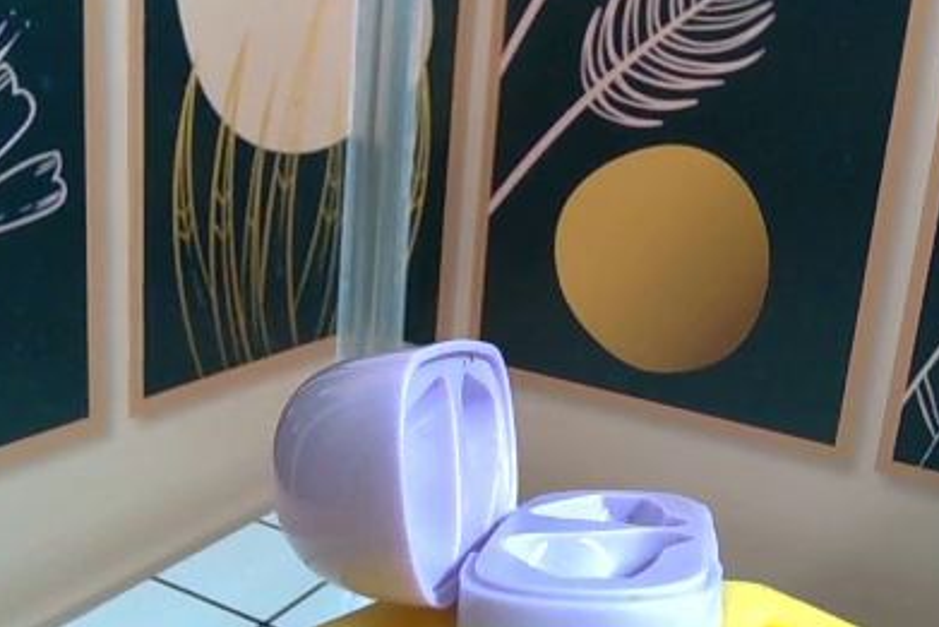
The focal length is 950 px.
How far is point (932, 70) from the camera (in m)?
0.638
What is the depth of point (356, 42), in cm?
78.2
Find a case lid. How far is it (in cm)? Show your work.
Location: (397, 445)
Edge pixels: (395, 354), (395, 601)
Apparent span = 601 − 354 = 247 px
True span ≈ 1.9 cm
Depth = focal length × true span / apparent span = 950 × 1.9 / 247 = 7.3 cm
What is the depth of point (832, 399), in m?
0.704
